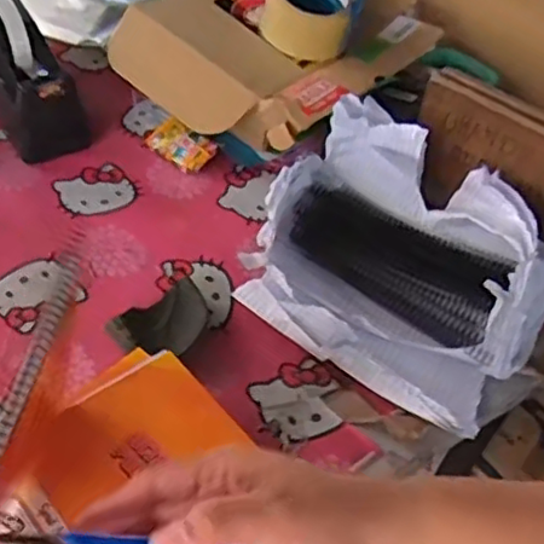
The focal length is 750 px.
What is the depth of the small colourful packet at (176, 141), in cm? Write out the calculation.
Edges: (154, 128), (207, 163)
Actual span ≈ 7.0 cm
Apparent span = sqrt((207 - 154)^2 + (163 - 128)^2) = 64 px
Distance from the camera = focal length * actual span / apparent span = 750 * 7.0 / 64 = 82.0 cm
